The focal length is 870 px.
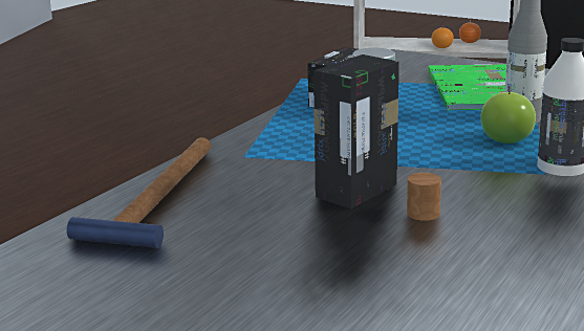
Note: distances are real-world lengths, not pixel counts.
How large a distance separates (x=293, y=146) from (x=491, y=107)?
300 millimetres

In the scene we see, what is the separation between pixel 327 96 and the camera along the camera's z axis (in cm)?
106.2

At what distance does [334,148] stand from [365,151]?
3.9 cm

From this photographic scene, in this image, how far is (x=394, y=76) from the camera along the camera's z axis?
1097mm

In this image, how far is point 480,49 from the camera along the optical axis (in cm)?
275.5

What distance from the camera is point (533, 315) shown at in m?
0.852

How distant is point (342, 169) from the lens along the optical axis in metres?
1.082

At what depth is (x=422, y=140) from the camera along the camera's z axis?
4.313 feet

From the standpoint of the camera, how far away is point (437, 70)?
1.634m

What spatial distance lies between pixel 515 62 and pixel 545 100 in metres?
0.199

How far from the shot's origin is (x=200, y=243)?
1017 mm

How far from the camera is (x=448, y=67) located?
1653mm

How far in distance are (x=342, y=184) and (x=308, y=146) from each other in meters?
0.226

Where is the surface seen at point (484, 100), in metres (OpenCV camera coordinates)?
(0.328, -0.111, 1.459)

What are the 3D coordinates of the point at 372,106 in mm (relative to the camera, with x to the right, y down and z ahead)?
(101, -74, 1076)

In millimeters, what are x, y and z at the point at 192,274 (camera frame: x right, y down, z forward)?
(-108, 119, 948)
